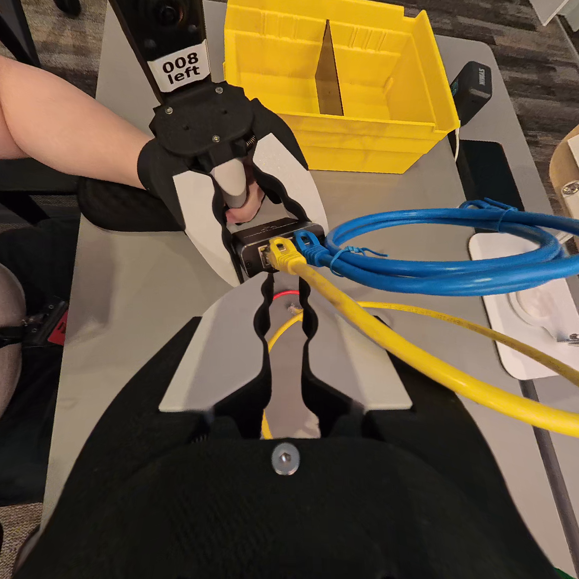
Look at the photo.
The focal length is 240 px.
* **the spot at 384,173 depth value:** 0.40 m.
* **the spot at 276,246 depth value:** 0.13 m.
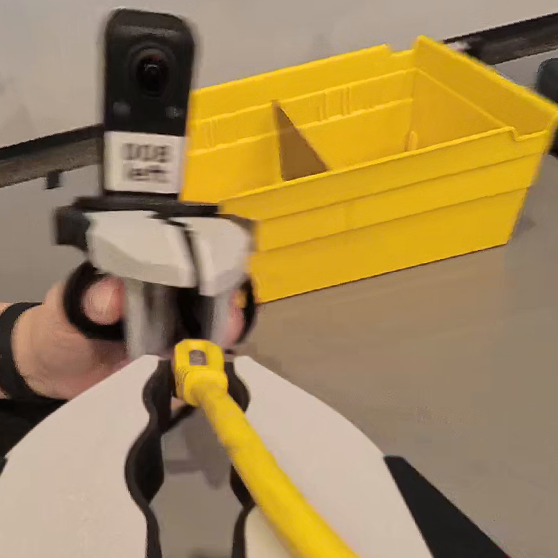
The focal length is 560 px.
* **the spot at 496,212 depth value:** 0.46 m.
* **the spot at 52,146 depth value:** 2.80 m.
